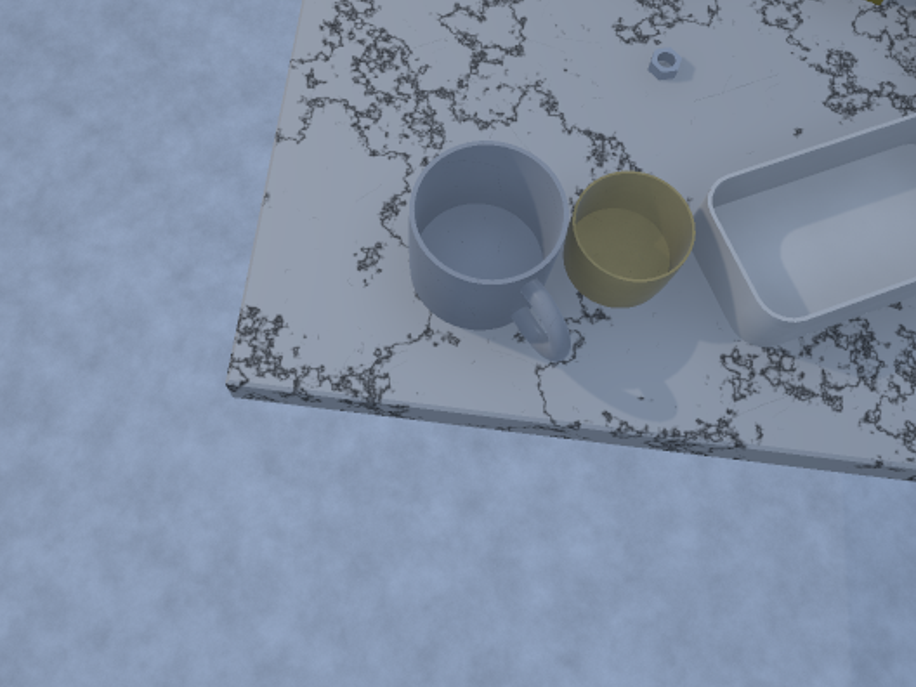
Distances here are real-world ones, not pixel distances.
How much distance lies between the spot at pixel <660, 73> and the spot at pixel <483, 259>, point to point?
~15.7 centimetres.
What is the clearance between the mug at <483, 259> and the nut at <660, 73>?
~12.3 centimetres.
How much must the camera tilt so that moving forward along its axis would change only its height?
~18 degrees.
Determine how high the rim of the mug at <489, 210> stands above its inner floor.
~6.2 centimetres.
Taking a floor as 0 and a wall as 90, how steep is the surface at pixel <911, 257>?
~0 degrees.
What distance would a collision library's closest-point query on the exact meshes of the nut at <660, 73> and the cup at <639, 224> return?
~8.8 centimetres.
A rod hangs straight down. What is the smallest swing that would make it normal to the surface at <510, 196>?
~89 degrees.
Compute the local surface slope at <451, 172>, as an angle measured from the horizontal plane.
~89 degrees.
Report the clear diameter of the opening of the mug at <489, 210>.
~7.0 centimetres.
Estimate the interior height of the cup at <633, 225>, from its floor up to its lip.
~3.7 centimetres.
